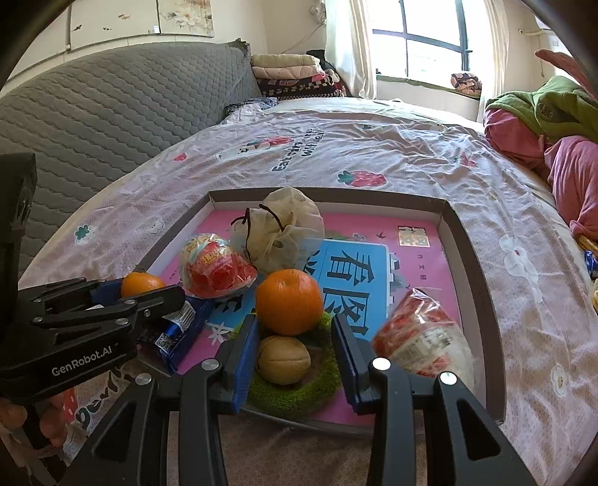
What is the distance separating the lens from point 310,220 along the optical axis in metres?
0.196

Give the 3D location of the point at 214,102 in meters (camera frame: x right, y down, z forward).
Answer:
(-0.439, -0.849, 0.947)

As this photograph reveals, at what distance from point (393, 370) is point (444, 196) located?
0.308 m

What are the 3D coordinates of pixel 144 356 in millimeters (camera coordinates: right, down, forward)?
(-123, 76, 143)

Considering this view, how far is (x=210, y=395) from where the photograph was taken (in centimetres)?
6.3

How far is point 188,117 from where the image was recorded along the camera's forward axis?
0.817 metres

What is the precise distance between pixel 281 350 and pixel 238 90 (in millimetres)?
1562

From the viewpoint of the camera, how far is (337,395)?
11.8 cm

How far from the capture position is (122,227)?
29.7cm

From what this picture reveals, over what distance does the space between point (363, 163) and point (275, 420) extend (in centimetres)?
38.7

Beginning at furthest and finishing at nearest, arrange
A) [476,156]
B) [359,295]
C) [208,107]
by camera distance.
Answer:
[208,107] → [476,156] → [359,295]

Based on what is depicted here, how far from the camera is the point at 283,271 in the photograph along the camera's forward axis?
13.4cm

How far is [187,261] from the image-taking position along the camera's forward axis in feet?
0.538

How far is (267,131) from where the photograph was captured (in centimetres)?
56.4

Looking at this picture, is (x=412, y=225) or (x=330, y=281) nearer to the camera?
(x=330, y=281)

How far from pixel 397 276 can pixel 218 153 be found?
472 mm

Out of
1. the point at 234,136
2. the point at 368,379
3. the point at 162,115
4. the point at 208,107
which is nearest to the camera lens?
the point at 368,379

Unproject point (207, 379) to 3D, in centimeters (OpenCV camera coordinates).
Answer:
(-3.0, 4.0, 6.6)

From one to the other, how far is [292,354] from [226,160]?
428mm

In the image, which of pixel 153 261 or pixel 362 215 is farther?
pixel 362 215

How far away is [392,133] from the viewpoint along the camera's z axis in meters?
0.462

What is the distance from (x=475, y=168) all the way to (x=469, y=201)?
6.40 inches

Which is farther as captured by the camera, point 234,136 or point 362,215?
point 234,136
